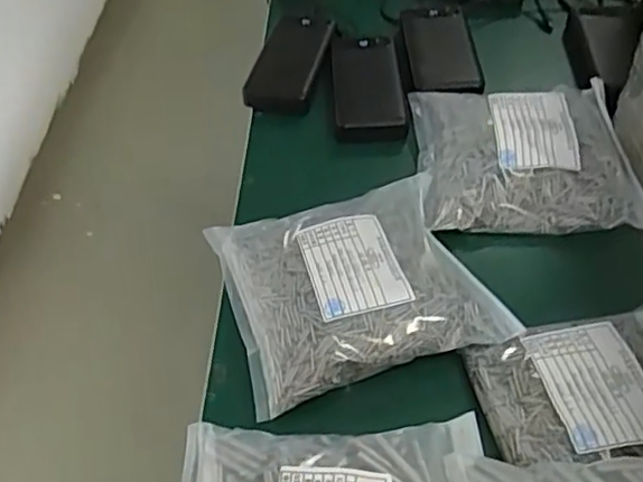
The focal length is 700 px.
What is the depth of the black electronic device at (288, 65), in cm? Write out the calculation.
Edges: (304, 16), (270, 113)
Actual span ≈ 11.4 cm
Span in pixels = sqrt((304 - 270)^2 + (113 - 16)^2) = 103 px
Depth = focal length * actual span / span in pixels = 700 * 11.4 / 103 = 77.5 cm
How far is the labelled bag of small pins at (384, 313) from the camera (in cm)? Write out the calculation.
Edges: (254, 402), (523, 325)
Actual span ≈ 22.0 cm
Span in pixels = sqrt((523 - 254)^2 + (402 - 325)^2) = 280 px
Depth = focal length * actual span / span in pixels = 700 * 22.0 / 280 = 55.0 cm
